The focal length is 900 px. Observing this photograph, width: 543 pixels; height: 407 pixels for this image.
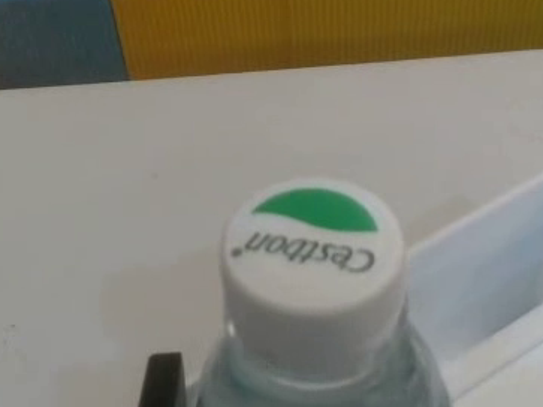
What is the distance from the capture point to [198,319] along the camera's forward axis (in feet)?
1.247

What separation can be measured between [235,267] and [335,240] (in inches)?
0.69

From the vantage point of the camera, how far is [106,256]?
16.06 inches

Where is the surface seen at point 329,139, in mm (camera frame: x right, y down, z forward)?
(29, -32, 457)

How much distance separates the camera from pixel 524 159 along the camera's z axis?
0.440 metres

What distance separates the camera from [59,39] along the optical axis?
2.553 ft

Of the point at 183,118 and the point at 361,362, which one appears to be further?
the point at 183,118

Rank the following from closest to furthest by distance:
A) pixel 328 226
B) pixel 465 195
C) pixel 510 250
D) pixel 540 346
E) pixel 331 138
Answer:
1. pixel 328 226
2. pixel 540 346
3. pixel 510 250
4. pixel 465 195
5. pixel 331 138

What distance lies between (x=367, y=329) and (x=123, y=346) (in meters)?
0.237

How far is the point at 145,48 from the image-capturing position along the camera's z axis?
31.00 inches

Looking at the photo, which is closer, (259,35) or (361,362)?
(361,362)

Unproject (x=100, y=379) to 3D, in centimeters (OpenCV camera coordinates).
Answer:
(-6.9, 7.1, 36.1)

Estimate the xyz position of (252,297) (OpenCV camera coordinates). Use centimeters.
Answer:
(-0.3, 1.5, 14.8)

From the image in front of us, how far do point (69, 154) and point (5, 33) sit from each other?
0.358m

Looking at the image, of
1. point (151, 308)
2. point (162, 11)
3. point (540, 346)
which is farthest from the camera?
point (162, 11)

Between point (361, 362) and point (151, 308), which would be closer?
point (361, 362)

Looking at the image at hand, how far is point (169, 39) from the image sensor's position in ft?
2.567

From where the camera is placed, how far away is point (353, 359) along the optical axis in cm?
15.7

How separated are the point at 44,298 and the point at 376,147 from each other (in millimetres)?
177

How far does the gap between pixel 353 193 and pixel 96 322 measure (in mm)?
244

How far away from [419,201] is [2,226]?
197 mm

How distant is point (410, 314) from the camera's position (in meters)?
0.314

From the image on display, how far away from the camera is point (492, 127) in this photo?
1.499ft
